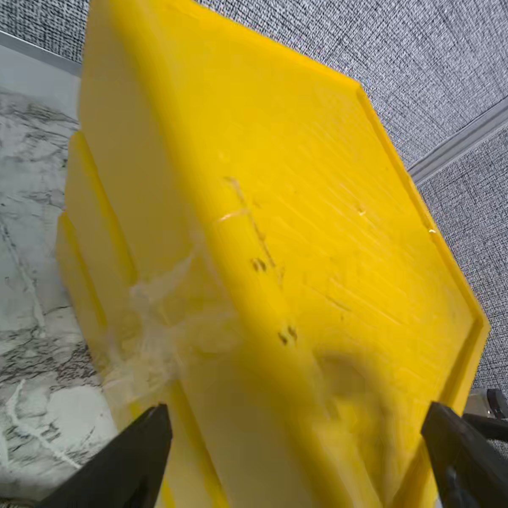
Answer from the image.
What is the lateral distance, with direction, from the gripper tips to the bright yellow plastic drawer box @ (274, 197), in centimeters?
left: 0.7 centimeters
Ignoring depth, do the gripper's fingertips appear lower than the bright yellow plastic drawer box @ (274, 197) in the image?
yes
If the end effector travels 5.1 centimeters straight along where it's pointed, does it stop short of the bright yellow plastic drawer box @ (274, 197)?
no
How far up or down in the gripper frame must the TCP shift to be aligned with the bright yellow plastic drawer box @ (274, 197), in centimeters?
up: 6.0 centimeters
